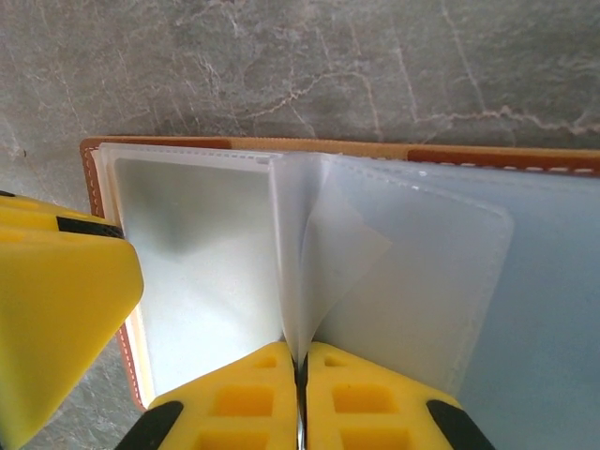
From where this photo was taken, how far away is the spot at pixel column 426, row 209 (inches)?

3 inches

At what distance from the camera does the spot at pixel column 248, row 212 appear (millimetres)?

85 millimetres

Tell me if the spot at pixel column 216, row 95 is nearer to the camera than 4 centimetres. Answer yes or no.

no

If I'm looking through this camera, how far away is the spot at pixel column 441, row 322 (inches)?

3 inches

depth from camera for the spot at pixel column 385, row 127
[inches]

3 inches

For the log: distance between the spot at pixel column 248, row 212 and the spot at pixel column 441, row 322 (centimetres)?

5 centimetres

